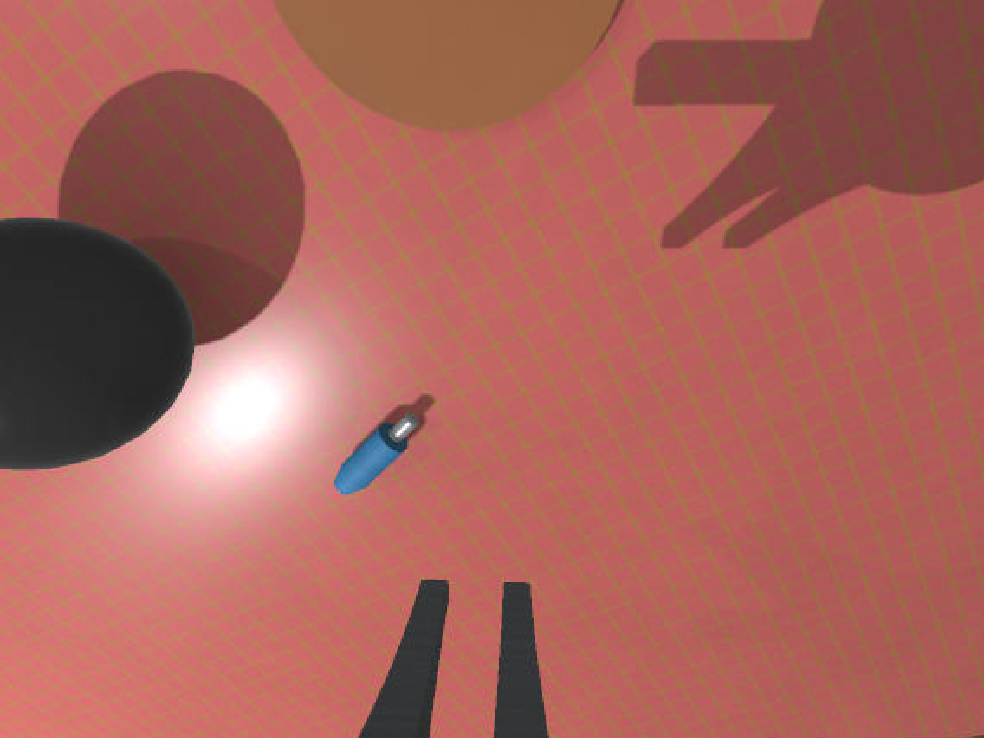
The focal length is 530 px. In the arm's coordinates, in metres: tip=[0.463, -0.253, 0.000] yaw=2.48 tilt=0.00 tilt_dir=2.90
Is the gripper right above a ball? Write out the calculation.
Ball: at (61, 343)
Spot straight below the gripper: (496, 396)
Error right in the picture ≈ -0.096 m
Error up in the picture ≈ 0.045 m
Picture right, in the arm's axes = (cos(yaw), sin(yaw)) = (cos(2.48), sin(2.48)) = (-0.789, 0.614)
Picture up, in the arm's axes = (-sin(yaw), cos(yaw)) = (-0.614, -0.789)
Move = error right × picture right + error up × picture up = -0.096 × (-0.789, 0.614) + 0.045 × (-0.614, -0.789) = (0.048, -0.094) m
Goal = tip + move = (0.463, -0.253) + (0.048, -0.094) = (0.511, -0.347) m
Distance to move = √(0.048² + (-0.094)²) = 0.106 m
Lined up (within 0.02 m)? 0.106 ≥ 0.02, so no
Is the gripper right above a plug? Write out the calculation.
Plug: at (375, 454)
Spot straight below the gripper: (496, 396)
Error right in the picture ≈ -0.041 m
Error up in the picture ≈ -0.017 m
Picture right, in the arm's axes = (cos(yaw), sin(yaw)) = (cos(2.48), sin(2.48)) = (-0.789, 0.614)
Picture up, in the arm's axes = (-sin(yaw), cos(yaw)) = (-0.614, -0.789)
Move = error right × picture right + error up × picture up = -0.041 × (-0.789, 0.614) + (-0.017) × (-0.614, -0.789) = (0.043, -0.012) m
Goal = tip + move = (0.463, -0.253) + (0.043, -0.012) = (0.506, -0.265) m
Distance to move = √(0.043² + (-0.012)²) = 0.045 m
Lined up (within 0.02 m)? 0.045 ≥ 0.02, so no
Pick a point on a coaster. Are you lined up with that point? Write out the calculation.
Coaster: at (446, 4)
Spot straight below the gripper: (496, 396)
Error right in the picture ≈ -0.012 m
Error up in the picture ≈ 0.118 m
Picture right, in the arm's axes = (cos(yaw), sin(yaw)) = (cos(2.48), sin(2.48)) = (-0.789, 0.614)
Picture up, in the arm's axes = (-sin(yaw), cos(yaw)) = (-0.614, -0.789)
Move = error right × picture right + error up × picture up = -0.012 × (-0.789, 0.614) + 0.118 × (-0.614, -0.789) = (-0.063, -0.100) m
Goal = tip + move = (0.463, -0.253) + (-0.063, -0.100) = (0.400, -0.353) m
Distance to move = √((-0.063)² + (-0.100)²) = 0.118 m
Lined up (within 0.02 m)? 0.118 ≥ 0.02, so no
